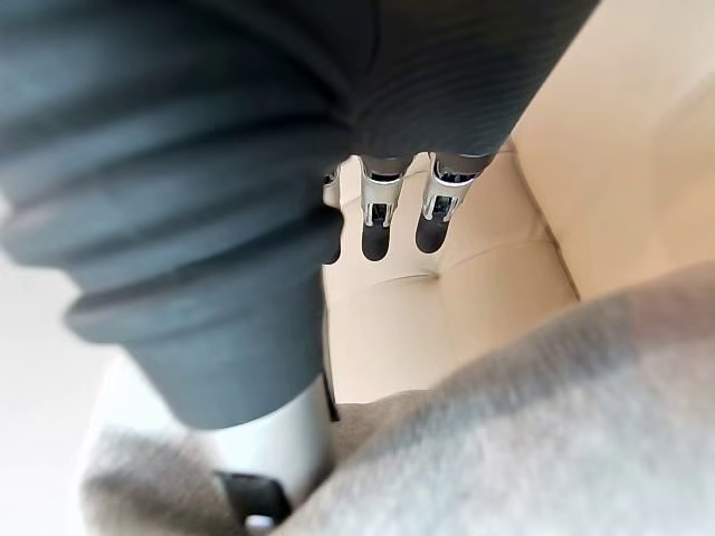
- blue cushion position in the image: Not found
